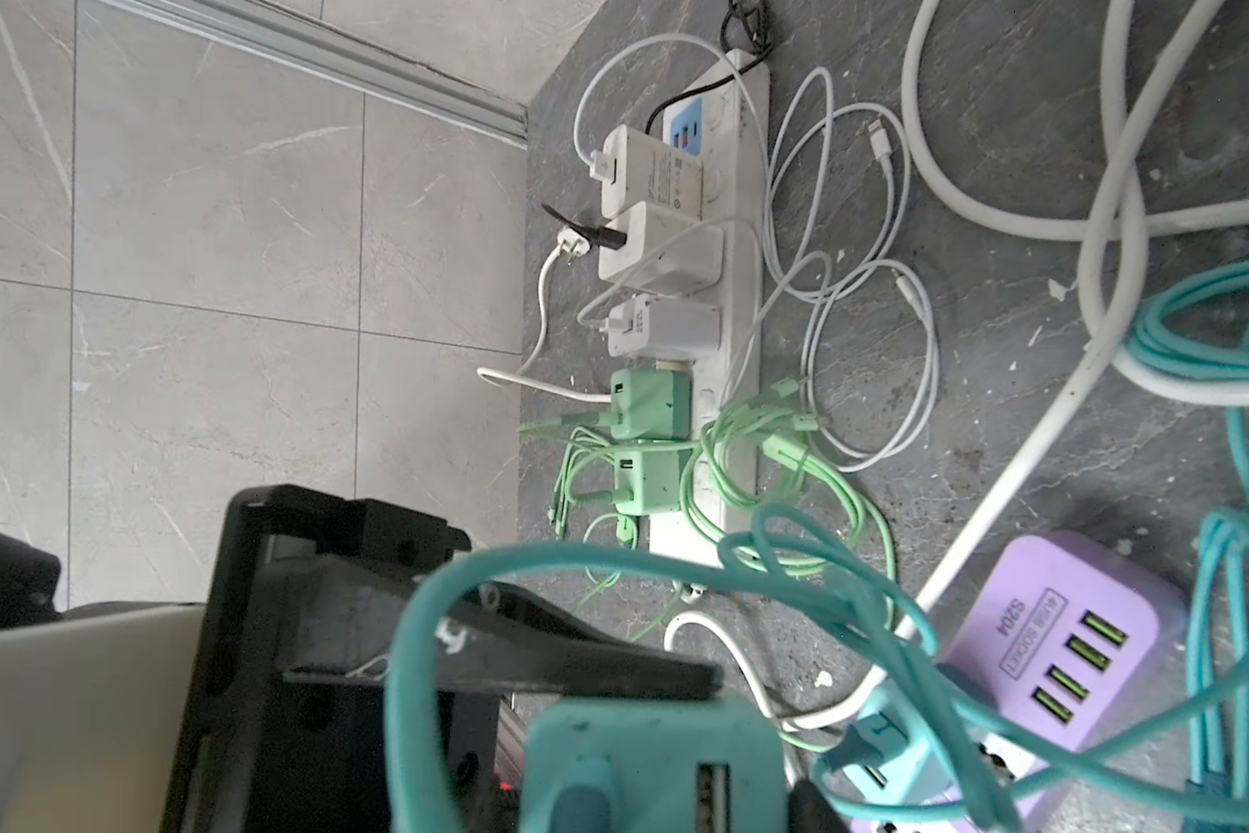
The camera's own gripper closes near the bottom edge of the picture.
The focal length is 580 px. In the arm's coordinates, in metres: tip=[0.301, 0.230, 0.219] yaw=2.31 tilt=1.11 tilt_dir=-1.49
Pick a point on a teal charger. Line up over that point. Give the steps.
Teal charger: at (660, 762)
Spot straight below the gripper: (1092, 671)
Gap right in the image ≈ 0.007 m (measured in the arm's xy plane; from this camera angle, the point appears left of the landing spot)
Gap up in the image ≈ 0.008 m (measured in the arm's xy plane; from this camera angle, the point appears below the landing spot)
Image right, in the arm's axes = (cos(yaw), sin(yaw)) = (cos(2.31), sin(2.31)) = (-0.674, 0.739)
Image up, in the arm's axes = (-sin(yaw), cos(yaw)) = (-0.739, -0.674)
Move = gap right × image right + gap up × image up = 0.007 × (-0.674, 0.739) + 0.008 × (-0.739, -0.674) = (-0.011, 0.000) m
Goal = tip + move = (0.301, 0.230) + (-0.011, 0.000) = (0.290, 0.230) m
Length of the move = √((-0.011)² + 0.000²) = 0.011 m
Already lined up (within 0.02 m)? 0.011 < 0.02, so yes
